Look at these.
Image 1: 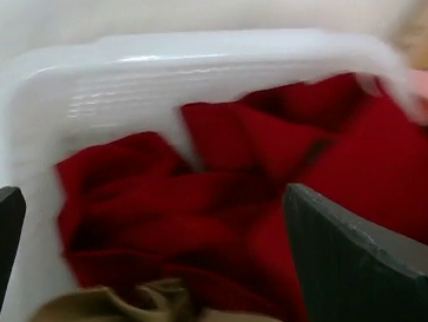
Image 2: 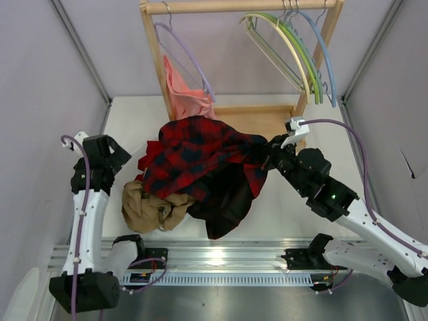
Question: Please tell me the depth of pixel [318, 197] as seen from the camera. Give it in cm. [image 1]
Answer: approx. 13.0 cm

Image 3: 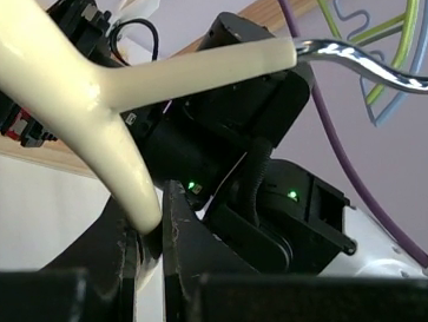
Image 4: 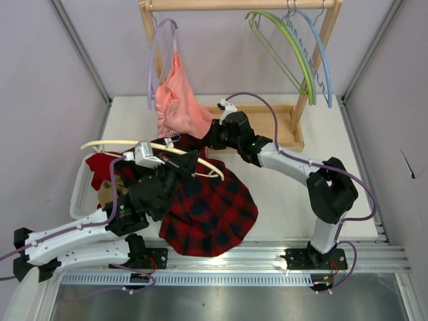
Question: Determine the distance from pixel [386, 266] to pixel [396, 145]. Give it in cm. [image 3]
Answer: approx. 55.1 cm

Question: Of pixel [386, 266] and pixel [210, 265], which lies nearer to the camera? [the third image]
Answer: pixel [210, 265]

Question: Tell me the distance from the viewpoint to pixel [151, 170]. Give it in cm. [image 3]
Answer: approx. 29.1 cm

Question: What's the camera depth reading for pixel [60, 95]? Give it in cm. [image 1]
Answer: approx. 30.1 cm

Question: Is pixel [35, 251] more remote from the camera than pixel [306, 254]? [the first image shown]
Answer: yes

